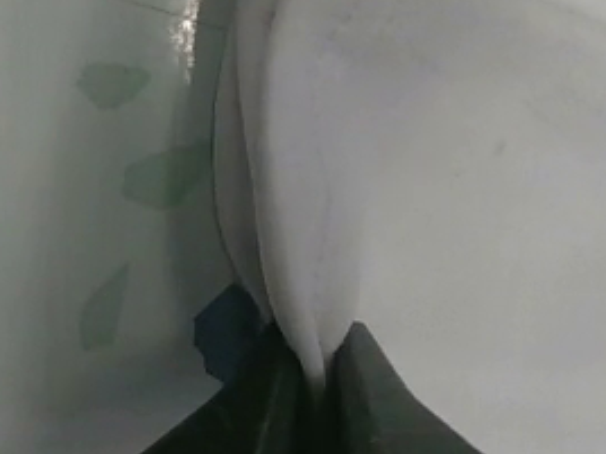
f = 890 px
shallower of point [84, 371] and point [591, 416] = Point [84, 371]
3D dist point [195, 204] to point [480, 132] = 50 mm
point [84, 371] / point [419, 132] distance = 67 mm
